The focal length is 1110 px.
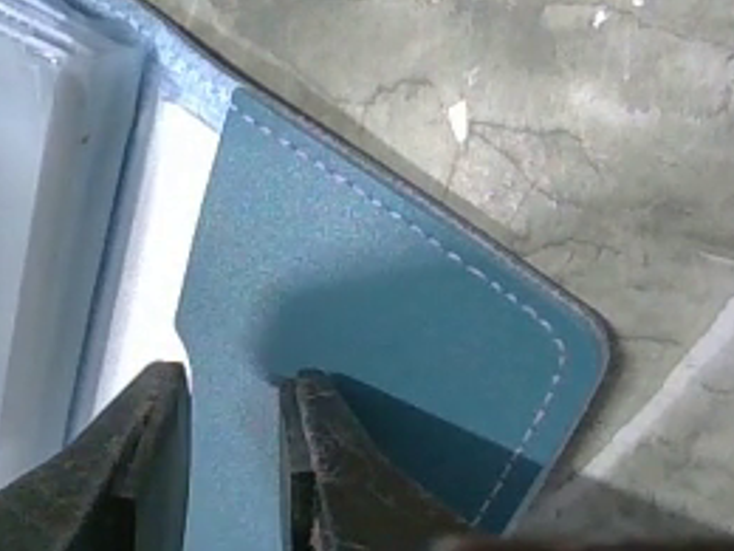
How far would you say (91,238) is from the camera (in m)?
0.17

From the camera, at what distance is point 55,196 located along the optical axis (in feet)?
0.52

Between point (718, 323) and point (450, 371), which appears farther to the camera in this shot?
point (450, 371)

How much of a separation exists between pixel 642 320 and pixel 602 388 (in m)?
0.01

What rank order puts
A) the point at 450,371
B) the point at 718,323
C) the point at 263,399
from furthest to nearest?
1. the point at 263,399
2. the point at 450,371
3. the point at 718,323

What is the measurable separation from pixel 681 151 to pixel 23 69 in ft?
0.29

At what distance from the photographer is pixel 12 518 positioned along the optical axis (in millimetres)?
90

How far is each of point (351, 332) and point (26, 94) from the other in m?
0.06

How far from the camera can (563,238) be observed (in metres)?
0.12

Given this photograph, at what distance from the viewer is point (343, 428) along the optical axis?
118 mm

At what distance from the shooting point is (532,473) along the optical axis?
0.437 ft

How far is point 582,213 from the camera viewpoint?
12.3 cm

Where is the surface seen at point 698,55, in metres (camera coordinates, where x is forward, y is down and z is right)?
(0.110, -0.021, 0.032)

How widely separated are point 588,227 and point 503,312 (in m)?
0.01

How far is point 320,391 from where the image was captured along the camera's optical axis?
13.2cm

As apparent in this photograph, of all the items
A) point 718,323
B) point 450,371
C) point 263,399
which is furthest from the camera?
point 263,399

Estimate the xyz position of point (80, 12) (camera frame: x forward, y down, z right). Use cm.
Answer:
(15.7, -3.8, -4.2)

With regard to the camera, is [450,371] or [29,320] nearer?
[450,371]

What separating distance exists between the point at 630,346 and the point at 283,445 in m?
0.04

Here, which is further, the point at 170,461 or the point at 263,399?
the point at 263,399

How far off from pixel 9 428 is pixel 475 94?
10.2 centimetres

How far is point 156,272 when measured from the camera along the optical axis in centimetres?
16.6

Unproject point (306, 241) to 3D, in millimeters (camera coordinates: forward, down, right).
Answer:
(145, -4, -8)
